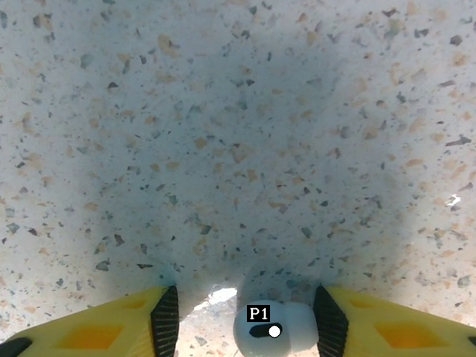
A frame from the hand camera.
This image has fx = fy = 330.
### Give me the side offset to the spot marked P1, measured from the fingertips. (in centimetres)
right: 0.7 cm

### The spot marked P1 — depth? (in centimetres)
~8.2 cm

